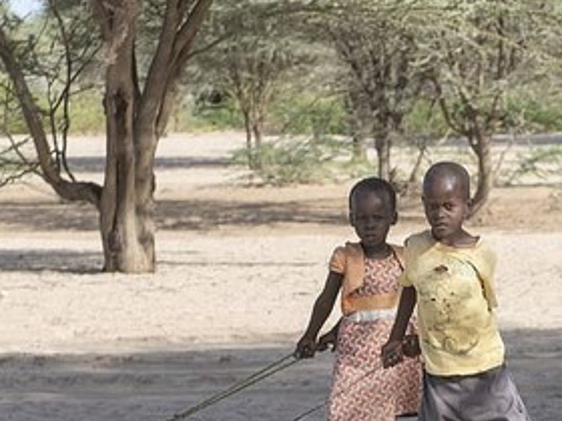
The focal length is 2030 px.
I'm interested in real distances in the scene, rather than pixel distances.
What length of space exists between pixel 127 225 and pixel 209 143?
1468 inches

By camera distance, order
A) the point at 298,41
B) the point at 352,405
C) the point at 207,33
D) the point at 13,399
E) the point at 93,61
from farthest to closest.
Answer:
the point at 298,41, the point at 207,33, the point at 93,61, the point at 13,399, the point at 352,405

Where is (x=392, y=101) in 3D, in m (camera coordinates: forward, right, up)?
(27.08, 1.47, 1.45)

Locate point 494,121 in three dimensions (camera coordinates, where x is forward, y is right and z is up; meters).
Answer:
(25.45, 2.65, 1.11)

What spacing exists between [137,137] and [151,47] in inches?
269

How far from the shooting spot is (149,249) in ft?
61.6

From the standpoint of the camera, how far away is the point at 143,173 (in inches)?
725

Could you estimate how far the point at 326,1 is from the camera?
20.1 meters

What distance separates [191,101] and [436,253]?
56616 mm

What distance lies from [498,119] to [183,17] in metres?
8.00

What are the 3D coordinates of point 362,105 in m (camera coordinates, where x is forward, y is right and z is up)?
(27.76, 1.10, 1.43)

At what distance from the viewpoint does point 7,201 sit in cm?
3162

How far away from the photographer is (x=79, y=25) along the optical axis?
18.7m

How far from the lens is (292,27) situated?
23016 millimetres

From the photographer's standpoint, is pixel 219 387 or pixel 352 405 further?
pixel 219 387

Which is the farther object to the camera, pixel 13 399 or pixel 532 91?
pixel 532 91

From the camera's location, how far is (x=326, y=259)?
20.3 metres

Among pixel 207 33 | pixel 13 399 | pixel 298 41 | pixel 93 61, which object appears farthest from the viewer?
pixel 298 41

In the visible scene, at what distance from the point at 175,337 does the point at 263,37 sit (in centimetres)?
972

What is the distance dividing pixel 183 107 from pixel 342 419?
190 feet

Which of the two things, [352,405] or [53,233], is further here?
[53,233]

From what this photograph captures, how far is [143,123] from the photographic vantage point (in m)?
18.3

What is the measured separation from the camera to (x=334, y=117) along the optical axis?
98.3ft
